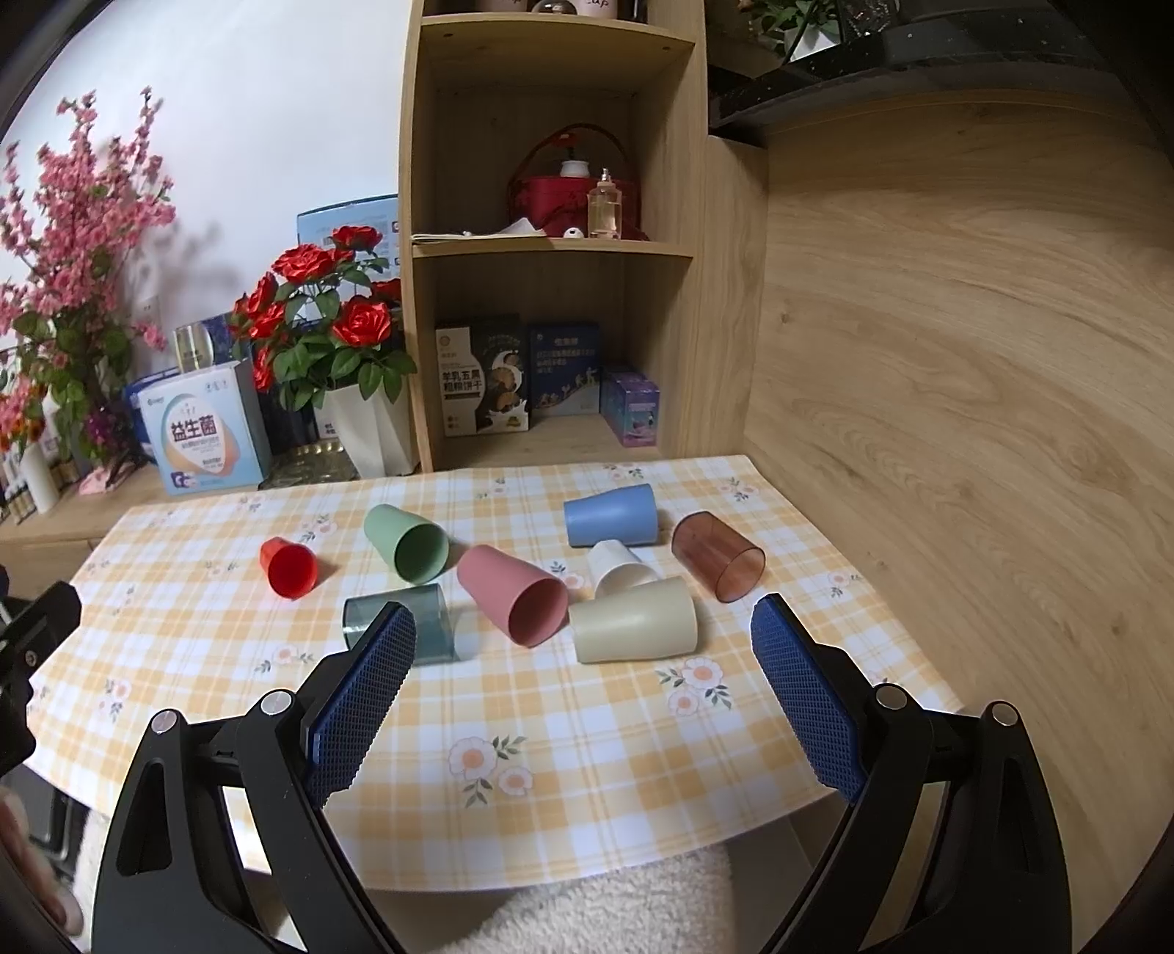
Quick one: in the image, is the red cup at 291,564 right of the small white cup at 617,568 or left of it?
Left
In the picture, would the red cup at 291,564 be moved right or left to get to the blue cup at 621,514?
Right
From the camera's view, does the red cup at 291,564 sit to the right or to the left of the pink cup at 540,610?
Left
